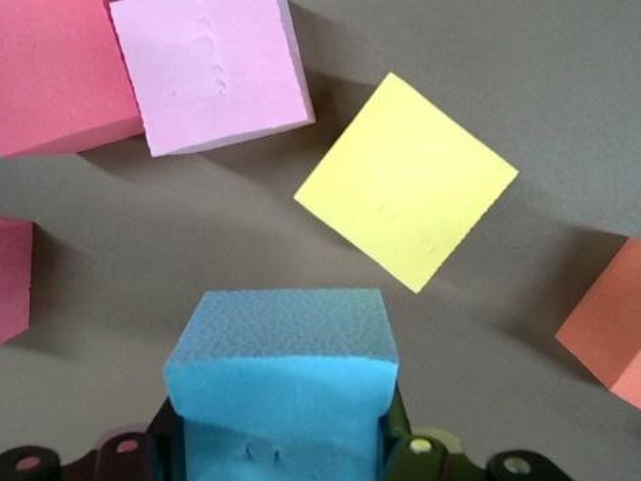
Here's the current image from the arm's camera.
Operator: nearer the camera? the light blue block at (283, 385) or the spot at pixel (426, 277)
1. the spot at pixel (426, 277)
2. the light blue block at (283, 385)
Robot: 2
